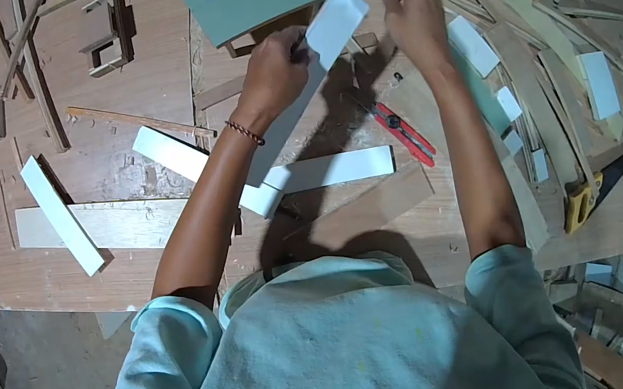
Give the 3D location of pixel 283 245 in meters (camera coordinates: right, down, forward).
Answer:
(-0.043, 0.080, 0.508)

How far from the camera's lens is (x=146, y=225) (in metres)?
0.483

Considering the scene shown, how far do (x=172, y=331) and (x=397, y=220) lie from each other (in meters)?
0.409

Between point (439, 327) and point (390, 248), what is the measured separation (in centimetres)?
29.7

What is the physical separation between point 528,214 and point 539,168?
106 millimetres

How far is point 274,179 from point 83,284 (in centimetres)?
42.9

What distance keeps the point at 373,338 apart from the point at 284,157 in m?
0.333

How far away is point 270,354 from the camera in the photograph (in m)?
0.222

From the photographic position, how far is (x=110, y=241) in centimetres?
47.8

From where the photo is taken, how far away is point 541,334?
0.197m

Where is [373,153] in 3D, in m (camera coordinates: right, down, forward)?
(0.097, -0.065, 0.499)

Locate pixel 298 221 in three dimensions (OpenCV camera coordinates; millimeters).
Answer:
(-21, 43, 512)

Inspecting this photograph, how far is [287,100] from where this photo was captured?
0.296 metres

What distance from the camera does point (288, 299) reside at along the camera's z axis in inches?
10.97

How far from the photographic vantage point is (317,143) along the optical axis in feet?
1.680

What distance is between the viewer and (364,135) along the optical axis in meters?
0.513

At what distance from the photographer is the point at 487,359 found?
191 mm

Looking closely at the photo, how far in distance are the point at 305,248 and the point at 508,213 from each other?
0.316m
